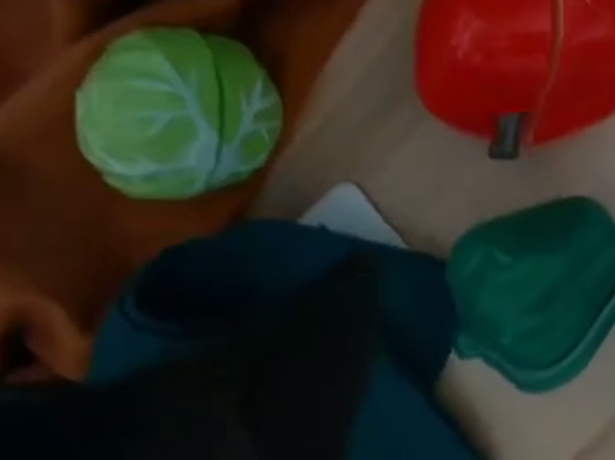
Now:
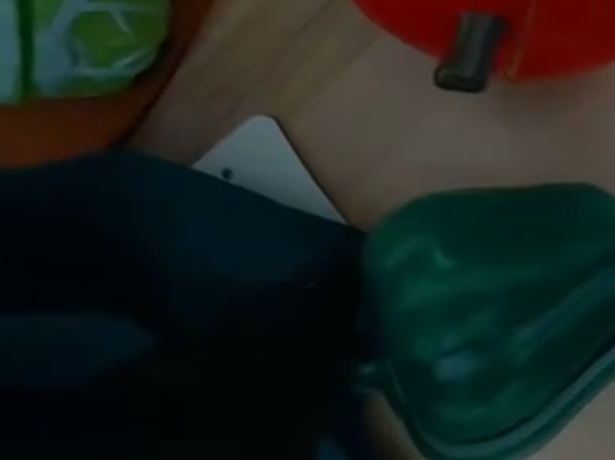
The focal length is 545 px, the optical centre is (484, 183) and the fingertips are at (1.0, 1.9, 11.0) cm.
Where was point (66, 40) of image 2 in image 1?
[236, 150]
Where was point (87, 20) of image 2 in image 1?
[249, 136]
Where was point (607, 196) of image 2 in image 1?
[594, 202]
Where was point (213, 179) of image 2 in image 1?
[321, 230]
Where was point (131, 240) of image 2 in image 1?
[265, 279]
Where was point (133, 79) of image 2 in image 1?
[256, 168]
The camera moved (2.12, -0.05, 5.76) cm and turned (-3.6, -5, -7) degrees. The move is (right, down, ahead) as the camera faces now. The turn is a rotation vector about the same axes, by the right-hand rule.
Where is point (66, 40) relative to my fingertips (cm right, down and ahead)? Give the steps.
In image 1: (236, 150)
Lens distortion: small
With the camera's turn undone = (236, 150) rotated by (3.6, 5, 7) degrees = (297, 91)
Shift in x = 297 − 66 = 231 px
Pixels from centre = 297 − 484 = -187 px
Depth = (focal length × move right − pixels from centre × move ahead) / shift = (545 × 2.12 − (-187) × 5.76) / 231 = (1155.4 − (-1077.12)) / 231 = 2232.52 / 231 = 9.7 cm
Right of the camera ≈ -7.6 cm
Down from the camera ≈ -2.6 cm
Offset = (right, down, depth) − fingertips = (-7.6, -2.6, 9.7) − (1.0, 1.9, 11.0) = (-8.6, -4.5, -1.3) cm
Would closing now pinch that exact spot? no
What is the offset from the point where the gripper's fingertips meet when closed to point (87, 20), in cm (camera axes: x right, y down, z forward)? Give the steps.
In image 1: (249, 136)
Lens distortion: small
With the camera's turn undone = (249, 136) rotated by (3.6, 5, 7) degrees = (311, 79)
Shift in x = 311 − 87 = 224 px
Pixels from centre = 311 − 484 = -173 px
Depth = (focal length × move right − pixels from centre × move ahead) / shift = (545 × 2.12 − (-173) × 5.76) / 224 = (1155.4 − (-996.48)) / 224 = 2151.88 / 224 = 9.6 cm
Right of the camera = (x − centre x) × depth / focal length = (87 − 484) × 9.6 / 545 = -7.0 cm
Down from the camera = (y − centre y) × depth / focal length = (20 − 183) × 9.6 / 545 = -2.9 cm
Offset = (right, down, depth) − fingertips = (-7.0, -2.9, 9.6) − (1.0, 1.9, 11.0) = (-8.0, -4.8, -1.4) cm
Would closing now pinch that exact spot? no
